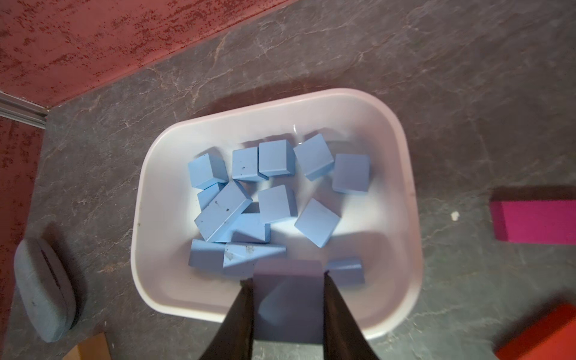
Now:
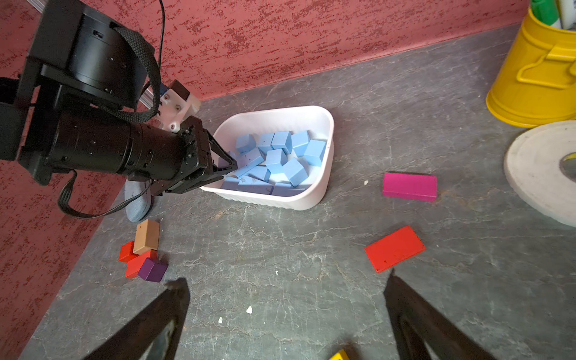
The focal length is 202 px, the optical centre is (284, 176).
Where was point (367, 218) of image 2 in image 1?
[478, 289]
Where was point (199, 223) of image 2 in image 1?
[173, 326]
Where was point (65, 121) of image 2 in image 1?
moved
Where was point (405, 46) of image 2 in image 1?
out of view
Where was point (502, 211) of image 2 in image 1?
out of view
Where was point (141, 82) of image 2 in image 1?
moved
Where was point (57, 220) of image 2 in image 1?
out of view
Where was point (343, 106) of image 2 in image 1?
[363, 64]
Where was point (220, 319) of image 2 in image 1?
out of view
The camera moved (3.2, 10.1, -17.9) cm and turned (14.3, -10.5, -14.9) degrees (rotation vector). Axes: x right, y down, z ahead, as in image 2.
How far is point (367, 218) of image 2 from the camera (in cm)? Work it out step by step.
Same point in image 1: (478, 289)
Lens distortion: small, but non-square pixels can throw off triangulation
Depth ≈ 28.1 cm
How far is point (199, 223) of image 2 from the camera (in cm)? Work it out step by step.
Same point in image 1: (173, 326)
Lens distortion: small, but non-square pixels can throw off triangulation
Depth ≈ 39.8 cm
